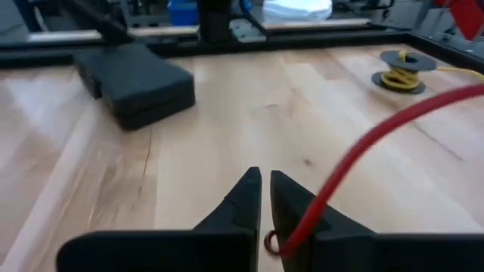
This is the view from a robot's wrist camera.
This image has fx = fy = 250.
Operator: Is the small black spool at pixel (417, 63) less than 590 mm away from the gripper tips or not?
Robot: yes
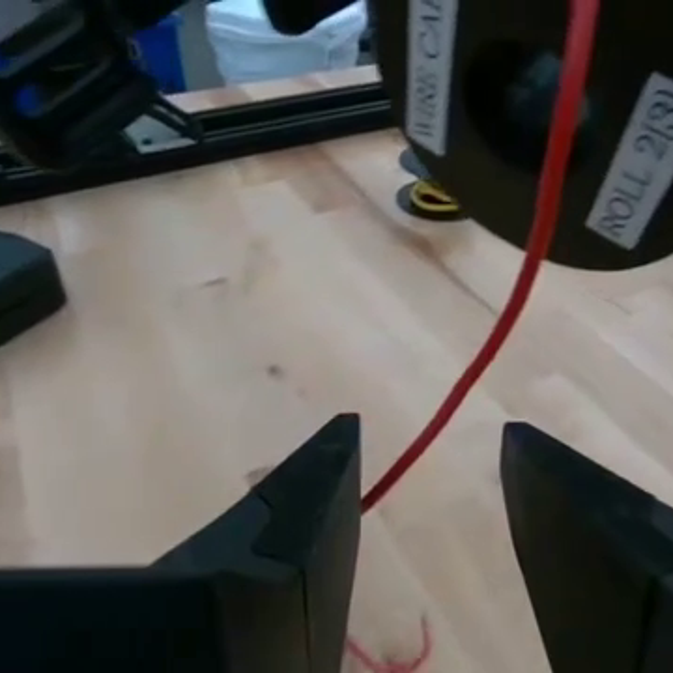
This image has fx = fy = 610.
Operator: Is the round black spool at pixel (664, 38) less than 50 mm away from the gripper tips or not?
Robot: no
